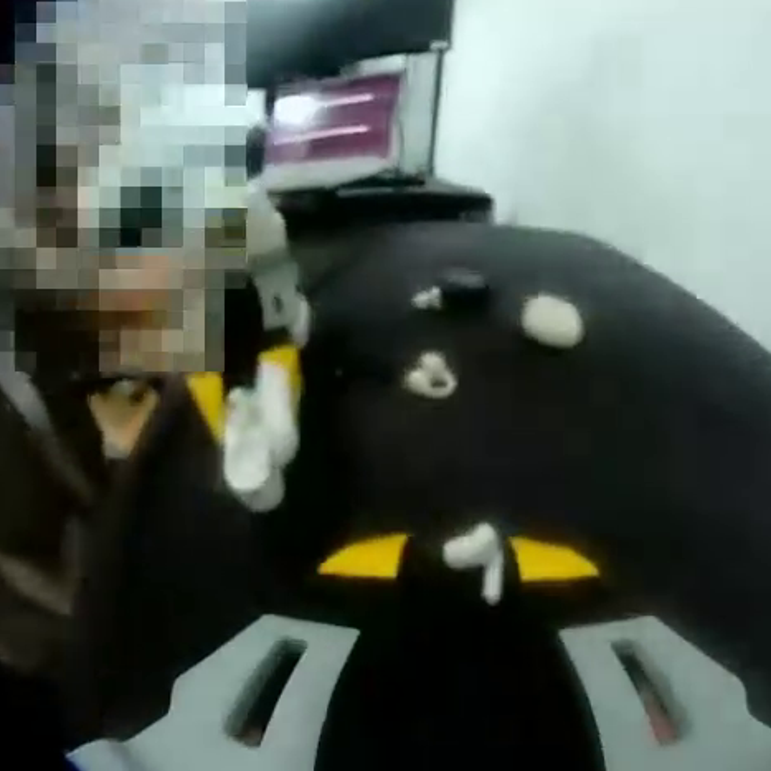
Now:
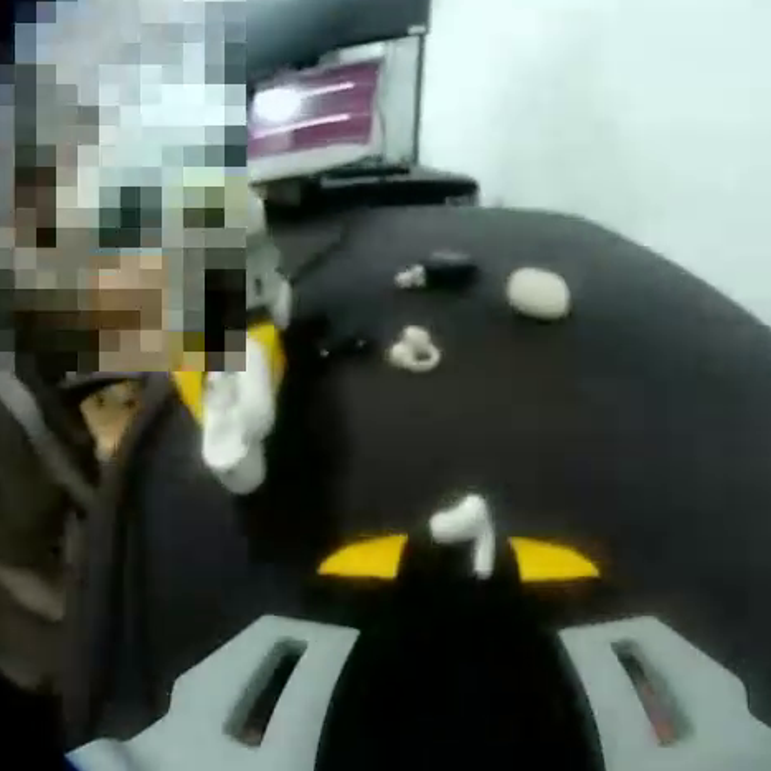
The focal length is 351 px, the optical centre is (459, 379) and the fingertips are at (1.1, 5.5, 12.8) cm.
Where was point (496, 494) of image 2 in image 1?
[505, 517]
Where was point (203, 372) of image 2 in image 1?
[224, 389]
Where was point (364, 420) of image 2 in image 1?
[380, 442]
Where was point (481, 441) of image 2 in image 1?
[493, 470]
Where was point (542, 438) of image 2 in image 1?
[552, 469]
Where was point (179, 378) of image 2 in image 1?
[196, 392]
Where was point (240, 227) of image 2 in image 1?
[261, 249]
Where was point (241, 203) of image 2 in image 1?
[262, 224]
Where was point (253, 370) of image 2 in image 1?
[273, 392]
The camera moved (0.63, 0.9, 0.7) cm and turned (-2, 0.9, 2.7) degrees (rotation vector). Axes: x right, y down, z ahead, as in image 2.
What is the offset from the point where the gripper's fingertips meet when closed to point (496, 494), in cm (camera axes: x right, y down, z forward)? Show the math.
Same point in image 1: (505, 517)
Lens distortion: too large to triangulate
Estimated depth ≈ 14.6 cm
Right of the camera ≈ 1.6 cm
Down from the camera ≈ 5.0 cm
Offset = (right, down, depth) - fingertips = (1.6, 5.0, 14.6) - (1.1, 5.5, 12.8) = (0.5, -0.5, 1.8) cm
Between the fingers? no
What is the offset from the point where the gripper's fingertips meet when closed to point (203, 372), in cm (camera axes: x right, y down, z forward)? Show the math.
Same point in image 1: (224, 389)
Lens distortion: too large to triangulate
Estimated depth ≈ 14.5 cm
Right of the camera ≈ -13.1 cm
Down from the camera ≈ -0.4 cm
Offset = (right, down, depth) - fingertips = (-13.1, -0.4, 14.5) - (1.1, 5.5, 12.8) = (-14.2, -5.9, 1.7) cm
Between the fingers? no
